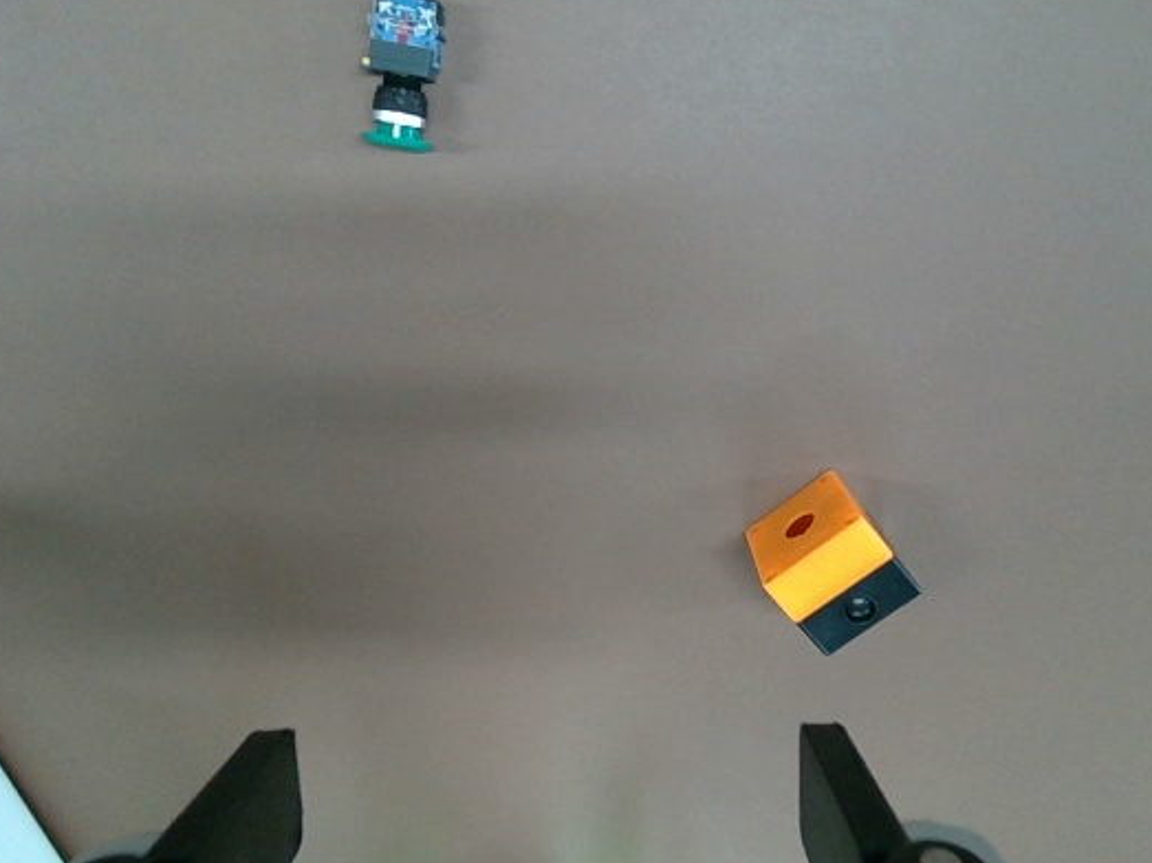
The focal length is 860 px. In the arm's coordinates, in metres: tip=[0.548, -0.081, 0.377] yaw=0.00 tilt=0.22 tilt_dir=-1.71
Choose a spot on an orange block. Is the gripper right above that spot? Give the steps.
Orange block: pixel (827, 562)
Where the gripper would land: (600, 325)
Offset right in the image ≈ 0.132 m
Offset up in the image ≈ -0.127 m
Image right, in the arm's axes = (cos(yaw), sin(yaw)) = (cos(0.00), sin(0.00)) = (1.000, 0.000)
Image up, in the arm's axes = (-sin(yaw), cos(yaw)) = (0.000, 1.000)
Move = offset right × image right + offset up × image up = 0.132 × (1.000, 0.000) + (-0.127) × (0.000, 1.000) = (0.132, -0.127) m
New position = tip + move = (0.548, -0.081) + (0.132, -0.127) = (0.680, -0.208) m
Length of the move = √(0.132² + (-0.127)²) = 0.183 m
Lined up (within 0.02 m)? 0.183 ≥ 0.02, so no
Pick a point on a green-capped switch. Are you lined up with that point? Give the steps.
Green-capped switch: pixel (406, 64)
Where the gripper would land: (600, 325)
Offset right in the image ≈ -0.101 m
Offset up in the image ≈ 0.149 m
Image right, in the arm's axes = (cos(yaw), sin(yaw)) = (cos(0.00), sin(0.00)) = (1.000, 0.000)
Image up, in the arm's axes = (-sin(yaw), cos(yaw)) = (0.000, 1.000)
Move = offset right × image right + offset up × image up = -0.101 × (1.000, 0.000) + 0.149 × (0.000, 1.000) = (-0.101, 0.149) m
New position = tip + move = (0.548, -0.081) + (-0.101, 0.149) = (0.447, 0.068) m
Length of the move = √((-0.101)² + 0.149²) = 0.180 m
Lined up (within 0.02 m)? 0.180 ≥ 0.02, so no
